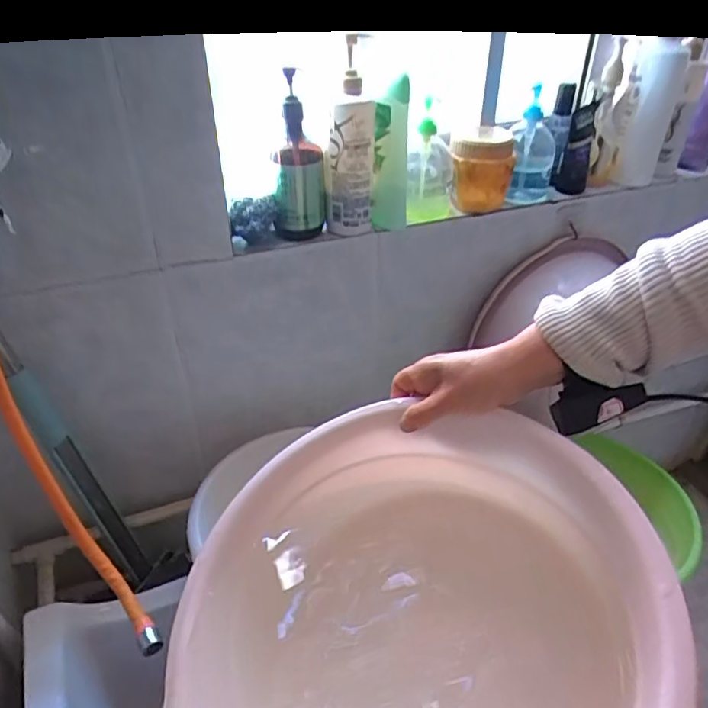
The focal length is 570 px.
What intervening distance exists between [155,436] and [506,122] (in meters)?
0.74

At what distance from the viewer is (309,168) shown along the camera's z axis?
2.398 ft

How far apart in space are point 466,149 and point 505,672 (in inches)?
26.32

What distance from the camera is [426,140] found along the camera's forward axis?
83.6cm

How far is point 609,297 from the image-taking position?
0.44 meters

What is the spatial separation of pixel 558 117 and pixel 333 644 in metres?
0.85

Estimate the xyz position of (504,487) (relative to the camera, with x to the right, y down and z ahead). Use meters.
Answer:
(0.137, 0.122, 0.518)

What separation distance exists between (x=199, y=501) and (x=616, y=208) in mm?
816

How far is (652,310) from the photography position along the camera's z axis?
41.7 cm

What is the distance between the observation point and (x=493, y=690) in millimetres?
463

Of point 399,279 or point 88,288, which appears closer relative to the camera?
point 88,288

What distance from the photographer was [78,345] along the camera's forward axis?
735 mm

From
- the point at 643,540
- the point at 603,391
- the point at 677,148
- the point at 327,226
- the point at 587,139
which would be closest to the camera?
the point at 643,540

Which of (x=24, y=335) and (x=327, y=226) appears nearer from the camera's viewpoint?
(x=24, y=335)

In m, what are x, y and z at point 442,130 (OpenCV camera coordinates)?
(0.130, -0.328, 0.837)

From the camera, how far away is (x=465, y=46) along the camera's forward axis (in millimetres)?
797

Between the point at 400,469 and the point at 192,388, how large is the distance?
404 mm

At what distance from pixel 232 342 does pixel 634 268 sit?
1.805 ft

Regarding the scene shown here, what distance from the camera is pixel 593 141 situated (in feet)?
3.02

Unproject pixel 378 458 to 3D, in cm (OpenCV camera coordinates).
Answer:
(2.4, 9.9, 54.1)

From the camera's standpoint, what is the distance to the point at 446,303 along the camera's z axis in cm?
94.6

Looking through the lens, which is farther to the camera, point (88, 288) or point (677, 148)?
point (677, 148)

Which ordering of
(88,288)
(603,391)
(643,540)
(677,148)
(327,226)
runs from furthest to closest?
(677,148) > (327,226) > (88,288) > (603,391) > (643,540)
